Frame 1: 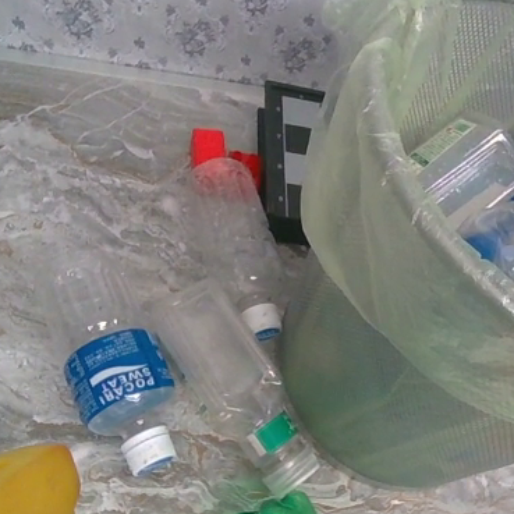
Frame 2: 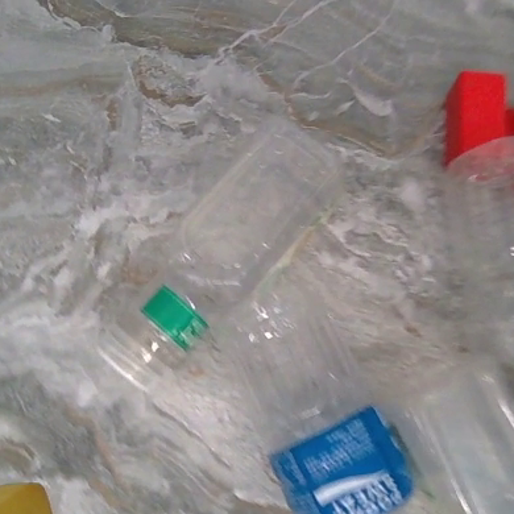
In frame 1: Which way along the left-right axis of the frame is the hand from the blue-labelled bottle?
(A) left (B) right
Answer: B
